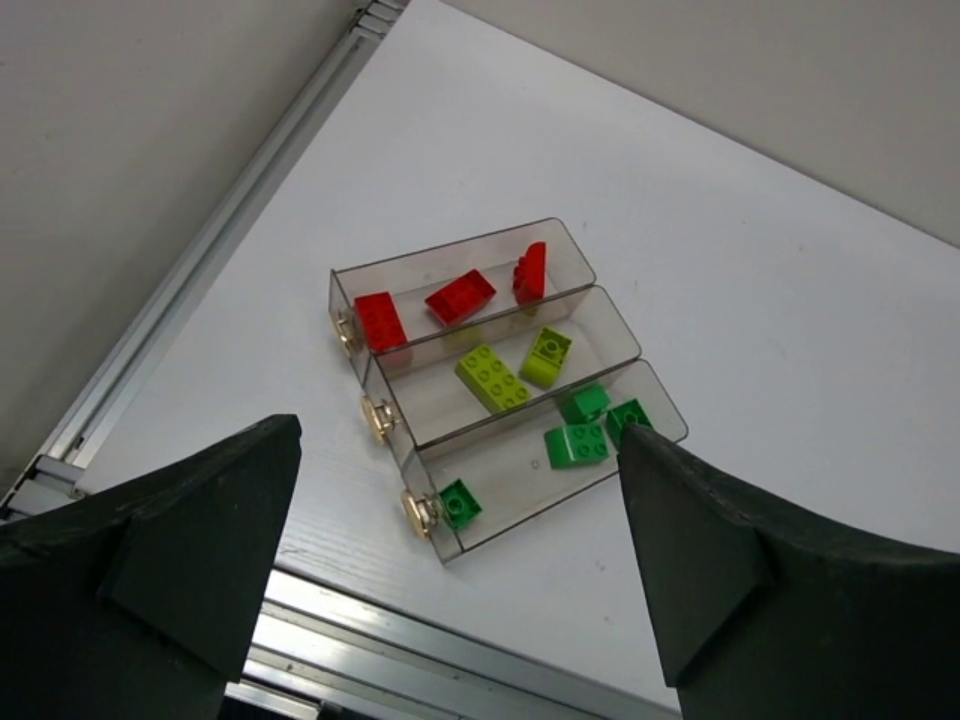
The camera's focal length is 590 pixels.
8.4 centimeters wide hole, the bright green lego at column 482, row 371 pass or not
Yep.

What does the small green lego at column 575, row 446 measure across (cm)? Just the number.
3.5

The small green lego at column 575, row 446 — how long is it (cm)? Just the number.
5.1

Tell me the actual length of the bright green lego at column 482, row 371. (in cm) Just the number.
6.2

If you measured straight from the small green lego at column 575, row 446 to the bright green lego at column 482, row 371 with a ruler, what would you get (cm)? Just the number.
10.1

